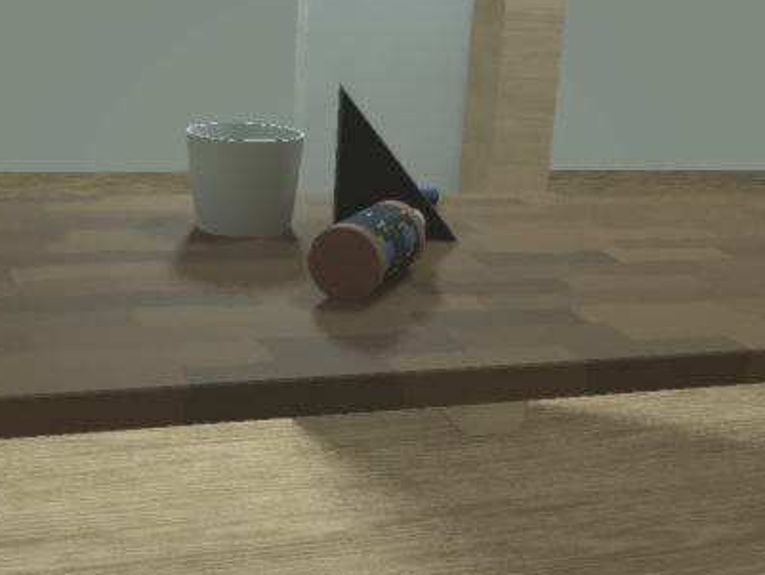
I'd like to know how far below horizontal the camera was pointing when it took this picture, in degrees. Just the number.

16

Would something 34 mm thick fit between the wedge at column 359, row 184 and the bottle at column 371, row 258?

yes

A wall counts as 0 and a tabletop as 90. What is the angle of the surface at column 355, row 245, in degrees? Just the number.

1

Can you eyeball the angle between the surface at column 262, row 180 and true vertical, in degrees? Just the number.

6

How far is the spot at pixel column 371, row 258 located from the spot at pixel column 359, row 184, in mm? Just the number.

238

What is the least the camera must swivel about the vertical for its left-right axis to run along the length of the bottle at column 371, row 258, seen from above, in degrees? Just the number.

70

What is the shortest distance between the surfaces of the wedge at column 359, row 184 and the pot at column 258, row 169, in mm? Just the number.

37

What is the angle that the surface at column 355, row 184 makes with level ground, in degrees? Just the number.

90

